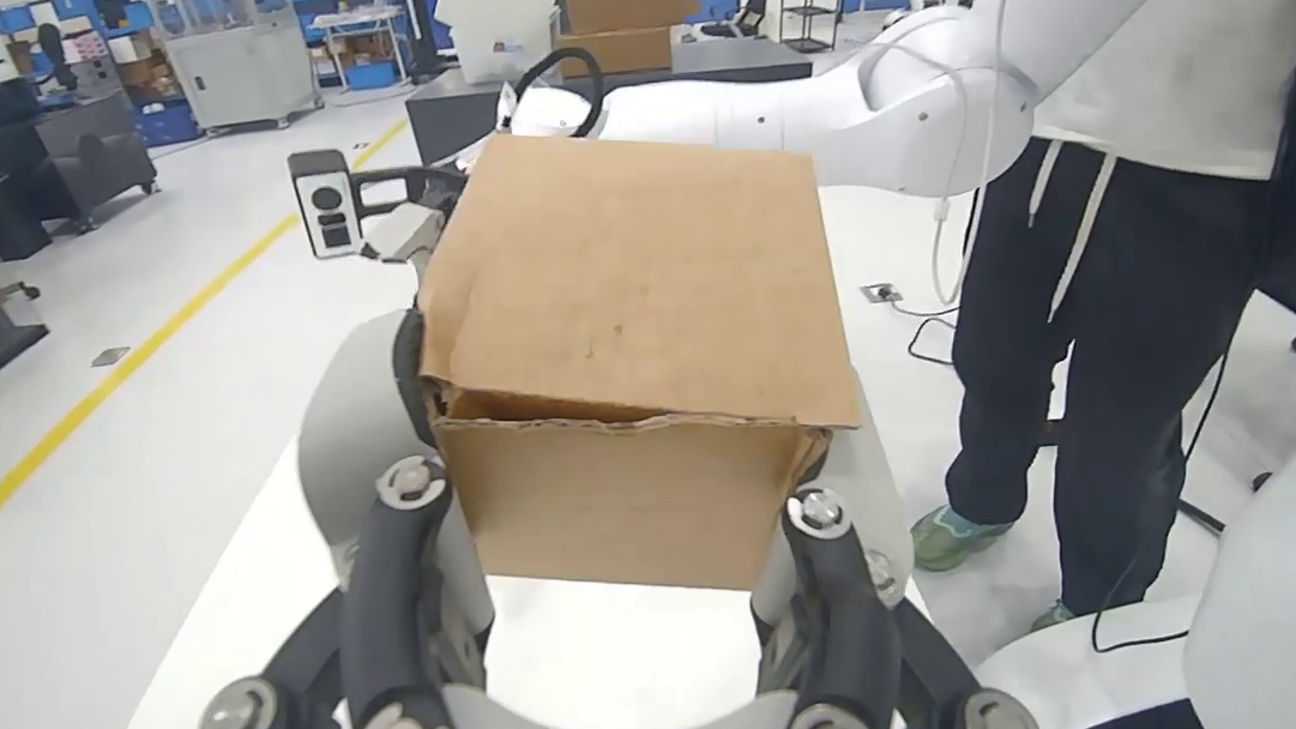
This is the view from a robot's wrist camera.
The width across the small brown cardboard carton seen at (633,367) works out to 3.0 in.
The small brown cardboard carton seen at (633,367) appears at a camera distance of 3.9 in.
